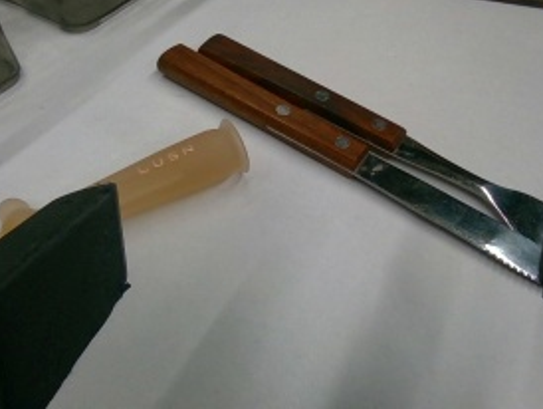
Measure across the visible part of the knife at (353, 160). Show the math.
Real size: about 1.4 cm
Endpoints: (346, 173), (364, 142)
Apparent size = sqrt((364 - 346)^2 + (173 - 142)^2) = 36 px
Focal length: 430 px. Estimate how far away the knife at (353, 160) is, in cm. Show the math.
Distance from the camera = focal length * real size / apparent size = 430 * 1.4 / 36 = 16.7 cm
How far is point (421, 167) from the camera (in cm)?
16.8
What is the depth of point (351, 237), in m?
0.15
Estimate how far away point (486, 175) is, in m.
0.17
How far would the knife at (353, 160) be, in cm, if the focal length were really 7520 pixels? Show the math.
Distance from the camera = focal length * real size / apparent size = 7520 * 1.4 / 36 = 292.4 cm
